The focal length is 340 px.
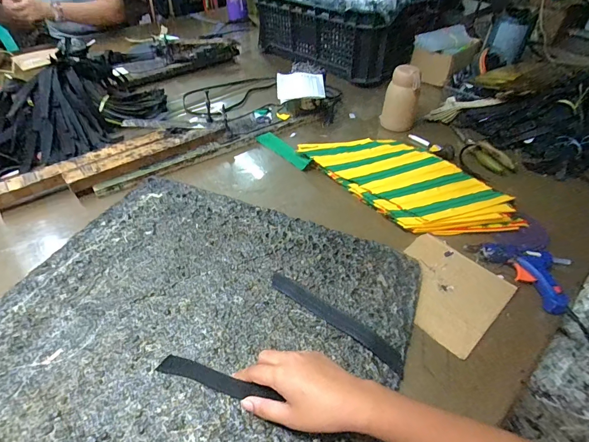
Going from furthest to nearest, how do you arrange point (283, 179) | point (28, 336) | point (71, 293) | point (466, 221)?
point (283, 179) > point (466, 221) > point (71, 293) > point (28, 336)

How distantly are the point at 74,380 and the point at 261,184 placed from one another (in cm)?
43.2

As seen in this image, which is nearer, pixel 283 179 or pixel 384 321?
pixel 384 321

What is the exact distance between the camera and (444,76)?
980 millimetres

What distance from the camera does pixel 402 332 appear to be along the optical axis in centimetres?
45.1

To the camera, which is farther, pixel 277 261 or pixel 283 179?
pixel 283 179

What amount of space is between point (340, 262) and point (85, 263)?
38.9 cm

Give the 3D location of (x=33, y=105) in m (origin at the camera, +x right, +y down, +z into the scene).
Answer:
(-0.539, -0.240, 0.711)

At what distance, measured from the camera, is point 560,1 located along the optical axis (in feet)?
3.712

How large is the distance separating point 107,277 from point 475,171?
741 mm

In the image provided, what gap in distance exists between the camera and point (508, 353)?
17.61 inches

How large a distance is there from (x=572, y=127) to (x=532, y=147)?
0.292 feet

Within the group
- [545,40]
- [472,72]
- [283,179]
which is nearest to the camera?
[283,179]

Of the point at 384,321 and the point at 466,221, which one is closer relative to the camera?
the point at 384,321

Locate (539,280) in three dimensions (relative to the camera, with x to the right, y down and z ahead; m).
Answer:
(0.357, 0.086, 0.502)

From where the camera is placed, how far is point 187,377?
0.401m

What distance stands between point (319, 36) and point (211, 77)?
14.94 inches

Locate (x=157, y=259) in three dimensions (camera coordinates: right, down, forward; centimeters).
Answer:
(-21.2, 5.9, 53.2)

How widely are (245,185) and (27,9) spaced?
1.179m

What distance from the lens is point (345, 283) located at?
502mm

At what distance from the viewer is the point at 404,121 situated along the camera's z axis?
0.805 meters

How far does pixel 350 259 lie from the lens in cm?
53.4

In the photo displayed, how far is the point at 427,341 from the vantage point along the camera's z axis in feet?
1.476
